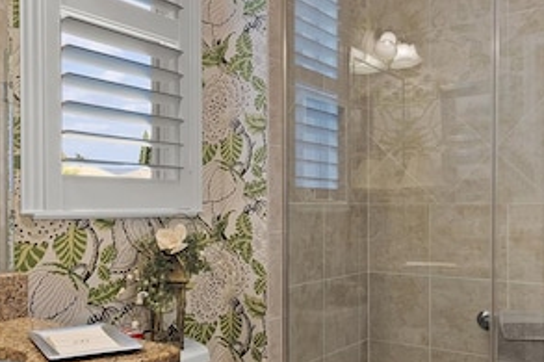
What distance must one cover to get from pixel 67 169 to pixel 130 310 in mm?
500

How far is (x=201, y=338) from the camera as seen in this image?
6.75ft

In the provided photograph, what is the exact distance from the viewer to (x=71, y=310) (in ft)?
5.49

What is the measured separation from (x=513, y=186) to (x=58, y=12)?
5.18ft

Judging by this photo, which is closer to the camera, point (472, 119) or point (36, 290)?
point (36, 290)

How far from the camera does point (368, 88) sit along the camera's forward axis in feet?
8.02

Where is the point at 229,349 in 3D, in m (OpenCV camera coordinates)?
(-0.15, 0.60, 2.11)

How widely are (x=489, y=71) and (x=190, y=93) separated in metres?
1.06

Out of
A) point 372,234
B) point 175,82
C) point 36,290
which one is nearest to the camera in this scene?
point 36,290

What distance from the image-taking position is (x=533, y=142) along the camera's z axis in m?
2.10

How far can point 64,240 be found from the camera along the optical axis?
1.67m

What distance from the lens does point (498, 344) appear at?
2103mm

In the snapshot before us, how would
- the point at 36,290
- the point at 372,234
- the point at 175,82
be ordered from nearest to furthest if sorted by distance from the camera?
the point at 36,290
the point at 175,82
the point at 372,234

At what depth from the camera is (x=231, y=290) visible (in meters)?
2.12

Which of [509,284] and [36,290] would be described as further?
[509,284]

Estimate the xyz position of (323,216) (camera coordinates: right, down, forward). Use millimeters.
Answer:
(196, 139, 2331)

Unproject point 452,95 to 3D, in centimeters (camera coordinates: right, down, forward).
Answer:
(66, -31, 229)

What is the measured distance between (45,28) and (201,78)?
24.3 inches

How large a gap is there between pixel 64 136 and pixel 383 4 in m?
1.39

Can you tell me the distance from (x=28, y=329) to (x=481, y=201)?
1626 millimetres

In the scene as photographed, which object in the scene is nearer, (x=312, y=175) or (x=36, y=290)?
(x=36, y=290)

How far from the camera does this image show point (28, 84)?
5.20ft

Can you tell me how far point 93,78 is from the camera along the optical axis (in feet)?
5.71
